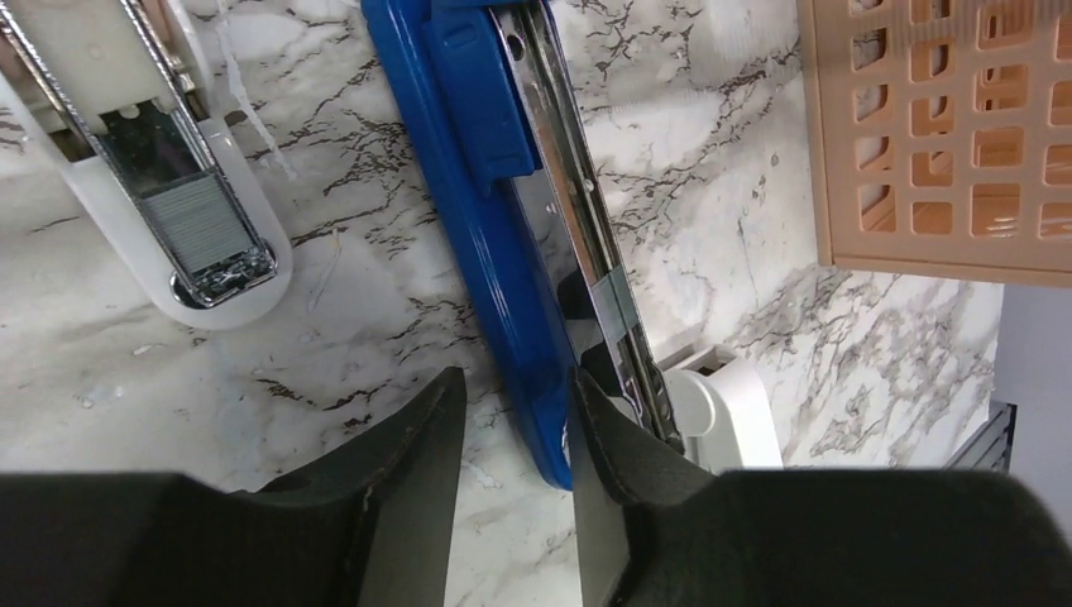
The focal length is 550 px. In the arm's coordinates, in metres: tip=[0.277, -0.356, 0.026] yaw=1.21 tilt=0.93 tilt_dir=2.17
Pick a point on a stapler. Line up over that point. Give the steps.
Stapler: at (105, 76)
Spot straight below the gripper: (513, 379)
Gap right in the picture ≈ -0.082 m
Gap up in the picture ≈ 0.064 m
Picture right, in the arm's axes = (cos(yaw), sin(yaw)) = (cos(1.21), sin(1.21)) = (0.353, 0.936)
Picture up, in the arm's axes = (-sin(yaw), cos(yaw)) = (-0.936, 0.353)
Move = gap right × picture right + gap up × picture up = -0.082 × (0.353, 0.936) + 0.064 × (-0.936, 0.353) = (-0.089, -0.054) m
Target = tip + move = (0.277, -0.356) + (-0.089, -0.054) = (0.188, -0.410) m
Length of the move = √((-0.089)² + (-0.054)²) = 0.104 m
Lined up before moving (within 0.02 m)? 0.104 ≥ 0.02, so no
